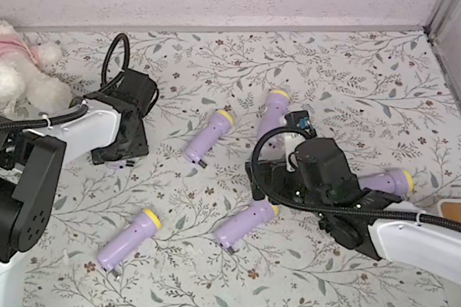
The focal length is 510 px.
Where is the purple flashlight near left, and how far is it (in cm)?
(147, 223), 88.9 cm
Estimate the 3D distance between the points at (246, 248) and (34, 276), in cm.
36.6
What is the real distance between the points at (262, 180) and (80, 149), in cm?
31.9
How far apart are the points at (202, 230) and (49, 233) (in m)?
0.273
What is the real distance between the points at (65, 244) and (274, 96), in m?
0.508
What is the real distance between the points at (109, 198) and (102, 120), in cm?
31.5
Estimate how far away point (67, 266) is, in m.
0.880
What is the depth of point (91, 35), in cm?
122.7
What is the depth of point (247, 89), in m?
1.129
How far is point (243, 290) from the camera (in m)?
0.855
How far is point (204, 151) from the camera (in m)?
1.006
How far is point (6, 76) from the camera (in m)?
0.927
